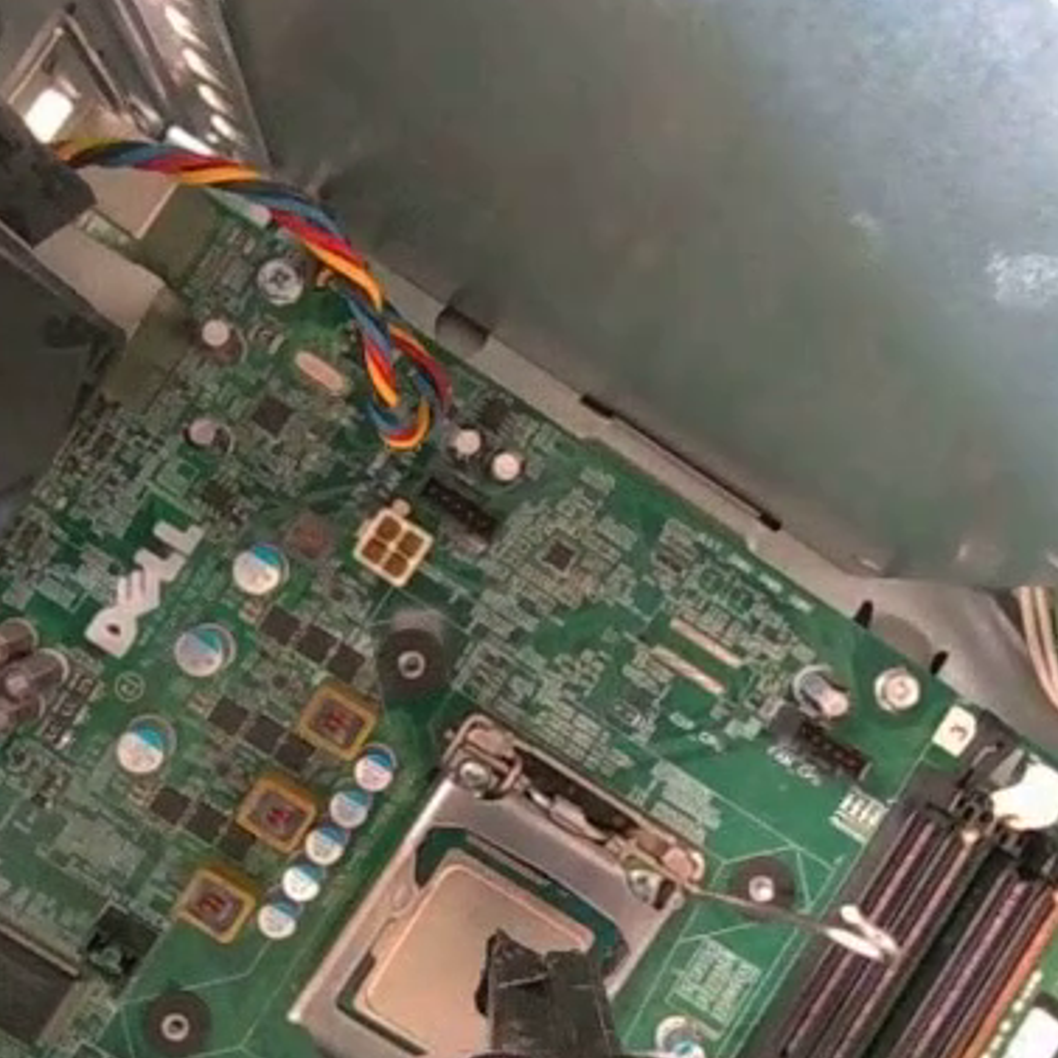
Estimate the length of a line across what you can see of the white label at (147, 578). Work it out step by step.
Physical size: about 2.4 cm
Endpoints: (102, 647), (180, 530)
Size in pixels = sqrt((180 - 102)^2 + (647 - 530)^2) = 141 px
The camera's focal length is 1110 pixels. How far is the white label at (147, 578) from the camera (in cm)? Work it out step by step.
Distance from the camera = focal length * physical size / size in pixels = 1110 * 2.4 / 141 = 18.9 cm
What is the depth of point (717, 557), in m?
0.202
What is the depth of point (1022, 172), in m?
0.074
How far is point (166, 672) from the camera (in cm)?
19.4
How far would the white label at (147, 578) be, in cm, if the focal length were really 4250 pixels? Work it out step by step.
Distance from the camera = focal length * physical size / size in pixels = 4250 * 2.4 / 141 = 72.3 cm
